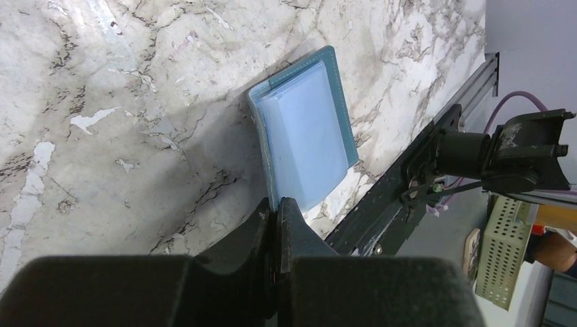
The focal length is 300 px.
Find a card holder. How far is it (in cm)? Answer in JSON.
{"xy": [297, 103], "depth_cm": 19.4}
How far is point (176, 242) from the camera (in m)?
0.170
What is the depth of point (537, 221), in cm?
78.8
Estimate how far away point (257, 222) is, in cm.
10.5
